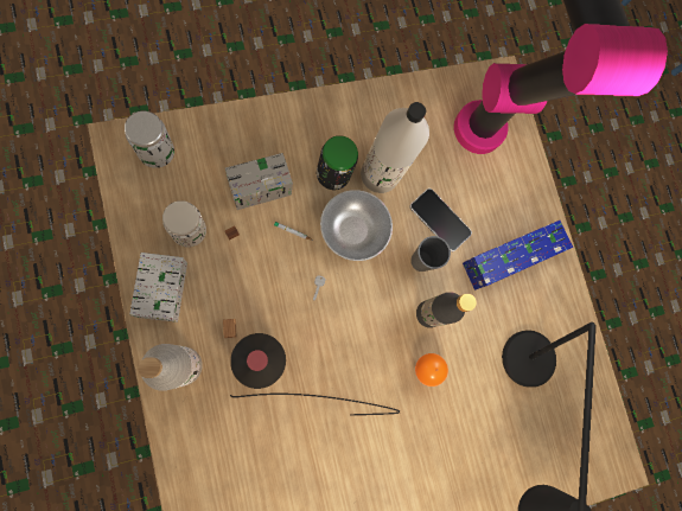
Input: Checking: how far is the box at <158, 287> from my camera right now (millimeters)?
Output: 1030 millimeters
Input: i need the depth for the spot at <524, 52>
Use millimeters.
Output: 2262 millimeters
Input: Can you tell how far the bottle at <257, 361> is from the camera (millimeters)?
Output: 783 millimeters
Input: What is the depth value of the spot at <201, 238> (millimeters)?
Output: 1093 millimeters
